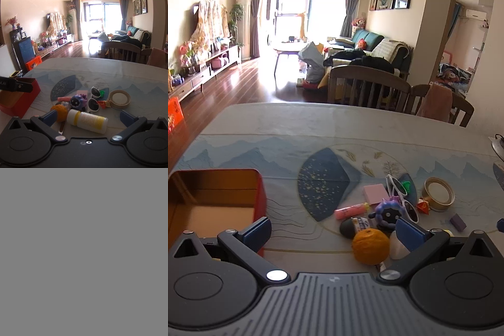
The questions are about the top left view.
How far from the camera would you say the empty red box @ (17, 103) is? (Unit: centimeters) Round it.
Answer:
Roughly 28 cm from the viewpoint.
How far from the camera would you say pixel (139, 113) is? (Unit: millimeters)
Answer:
The depth is 271 mm.
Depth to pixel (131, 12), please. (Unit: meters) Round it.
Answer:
3.09 m or so.
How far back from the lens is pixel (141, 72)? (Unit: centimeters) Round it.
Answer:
47 cm from the camera.
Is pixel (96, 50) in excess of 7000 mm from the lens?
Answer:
No.
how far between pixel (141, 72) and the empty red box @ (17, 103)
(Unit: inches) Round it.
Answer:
They're about 24 in apart.
